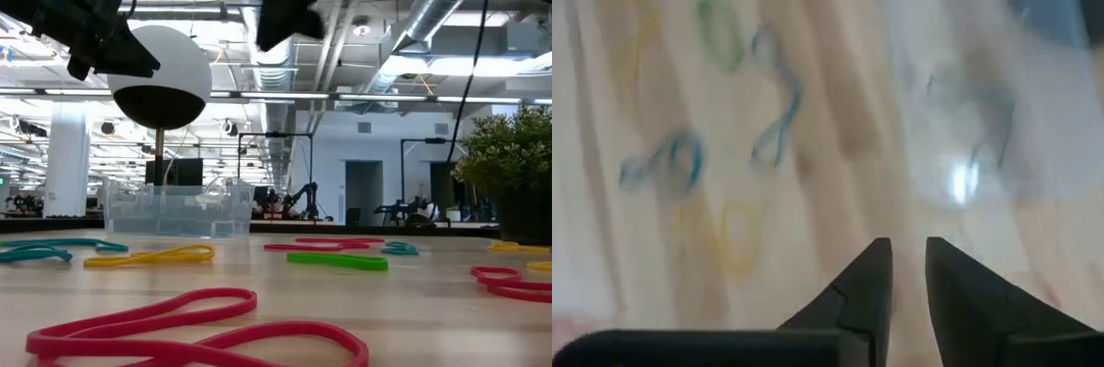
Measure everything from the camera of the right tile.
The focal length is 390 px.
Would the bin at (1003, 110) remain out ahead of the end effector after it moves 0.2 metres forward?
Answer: yes
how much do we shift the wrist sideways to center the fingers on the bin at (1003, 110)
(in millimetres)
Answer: Just about 108 millimetres to the right.
